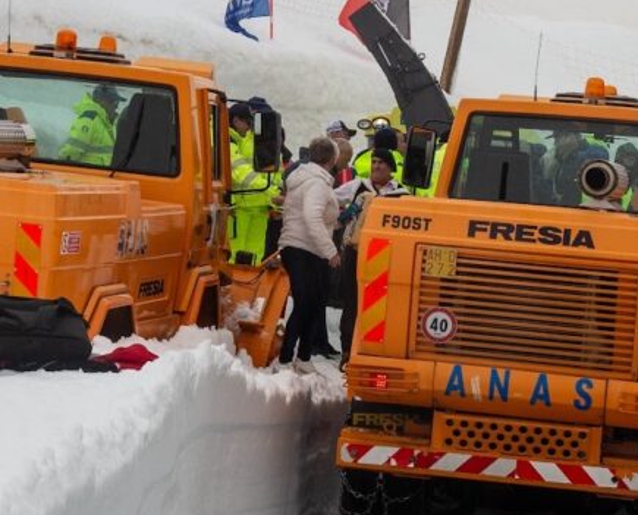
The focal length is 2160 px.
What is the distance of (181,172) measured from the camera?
38.7 ft

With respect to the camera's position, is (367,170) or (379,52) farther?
(379,52)

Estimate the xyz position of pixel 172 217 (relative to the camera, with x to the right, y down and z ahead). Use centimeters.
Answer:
(-78, -21, 1153)

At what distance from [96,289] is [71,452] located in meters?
4.41

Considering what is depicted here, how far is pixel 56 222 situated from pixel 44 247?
131mm

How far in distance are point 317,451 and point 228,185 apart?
1628 mm

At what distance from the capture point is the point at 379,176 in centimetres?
1465

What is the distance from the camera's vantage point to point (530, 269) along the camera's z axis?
35.0ft

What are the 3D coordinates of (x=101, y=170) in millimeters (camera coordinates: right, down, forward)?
(-1171, -466, 11653)

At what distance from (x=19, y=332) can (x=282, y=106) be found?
1877cm

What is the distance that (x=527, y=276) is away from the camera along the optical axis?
10.7 meters

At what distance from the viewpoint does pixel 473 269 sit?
10708 millimetres

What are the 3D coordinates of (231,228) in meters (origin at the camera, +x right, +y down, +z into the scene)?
(-0.57, -0.19, 13.95)

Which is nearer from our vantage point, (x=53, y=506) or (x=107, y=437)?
(x=53, y=506)

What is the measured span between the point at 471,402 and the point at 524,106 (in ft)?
6.60

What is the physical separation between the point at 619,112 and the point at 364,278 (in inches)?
77.0

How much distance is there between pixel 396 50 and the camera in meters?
23.2

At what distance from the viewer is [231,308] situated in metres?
12.9

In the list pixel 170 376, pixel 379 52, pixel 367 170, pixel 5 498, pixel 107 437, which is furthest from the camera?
pixel 379 52

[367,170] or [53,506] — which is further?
[367,170]

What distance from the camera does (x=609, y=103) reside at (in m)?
12.1

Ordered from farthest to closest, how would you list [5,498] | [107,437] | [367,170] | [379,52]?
[379,52], [367,170], [107,437], [5,498]

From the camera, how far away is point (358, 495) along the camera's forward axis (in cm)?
1114
